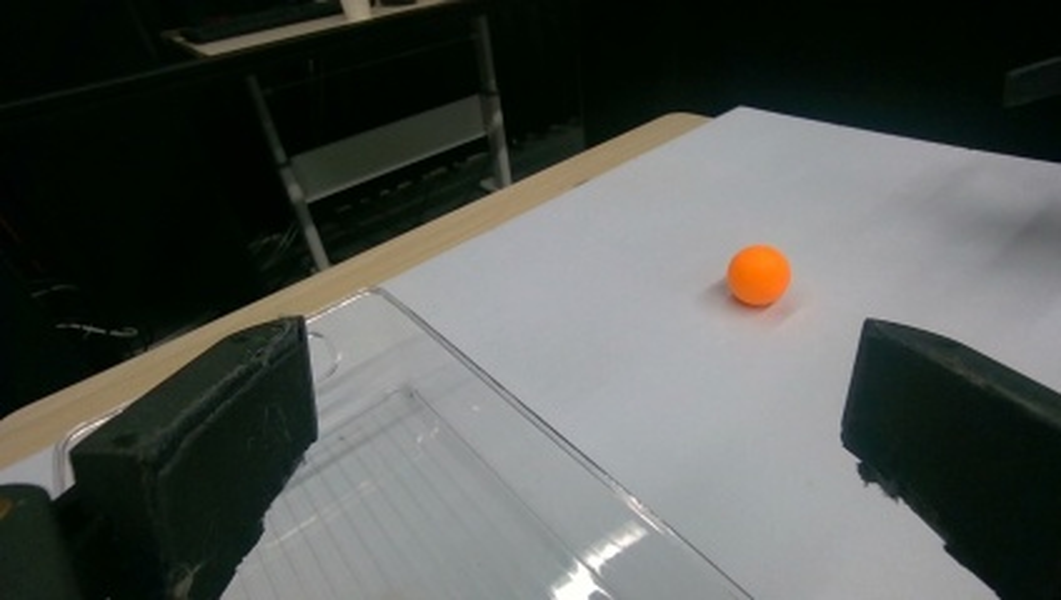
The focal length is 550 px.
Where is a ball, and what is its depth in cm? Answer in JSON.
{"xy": [756, 278], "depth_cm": 35.4}
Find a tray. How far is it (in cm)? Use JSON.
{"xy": [414, 488], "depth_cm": 28.8}
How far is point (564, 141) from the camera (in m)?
2.517
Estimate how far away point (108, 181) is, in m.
1.172
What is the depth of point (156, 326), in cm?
140.8
